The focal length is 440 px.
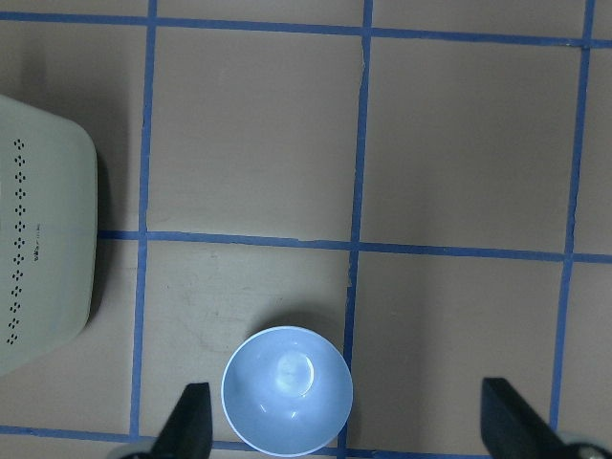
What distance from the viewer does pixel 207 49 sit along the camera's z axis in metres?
0.494

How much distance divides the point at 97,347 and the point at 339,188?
33.3 cm

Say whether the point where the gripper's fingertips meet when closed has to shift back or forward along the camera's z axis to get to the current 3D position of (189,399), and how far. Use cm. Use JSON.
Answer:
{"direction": "back", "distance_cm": 2.8}

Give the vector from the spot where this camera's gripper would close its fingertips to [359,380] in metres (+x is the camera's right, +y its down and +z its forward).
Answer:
(0.046, 0.114, 0.350)

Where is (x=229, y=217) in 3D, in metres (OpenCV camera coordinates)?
(-0.090, -0.016, 0.502)

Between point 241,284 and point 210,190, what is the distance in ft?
0.367

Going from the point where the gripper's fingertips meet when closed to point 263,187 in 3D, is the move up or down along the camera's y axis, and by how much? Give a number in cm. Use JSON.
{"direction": "up", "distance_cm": 10.6}

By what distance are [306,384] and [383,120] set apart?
31.2 cm

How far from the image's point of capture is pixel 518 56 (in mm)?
489

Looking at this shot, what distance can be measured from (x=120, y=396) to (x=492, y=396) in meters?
0.487

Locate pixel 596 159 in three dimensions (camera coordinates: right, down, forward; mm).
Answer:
(320, -80, 492)

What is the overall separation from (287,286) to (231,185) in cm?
13.0

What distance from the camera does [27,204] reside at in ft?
1.209

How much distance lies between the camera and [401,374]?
508mm

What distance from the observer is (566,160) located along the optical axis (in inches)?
19.38

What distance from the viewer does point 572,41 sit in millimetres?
487

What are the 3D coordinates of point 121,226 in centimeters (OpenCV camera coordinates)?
(-21.2, -0.6, 50.3)

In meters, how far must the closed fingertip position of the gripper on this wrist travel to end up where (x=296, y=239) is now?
0.346

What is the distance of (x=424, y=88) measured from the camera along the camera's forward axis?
1.614 ft

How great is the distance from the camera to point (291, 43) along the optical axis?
492 mm

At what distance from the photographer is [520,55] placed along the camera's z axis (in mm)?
489

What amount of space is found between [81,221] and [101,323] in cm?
12.8
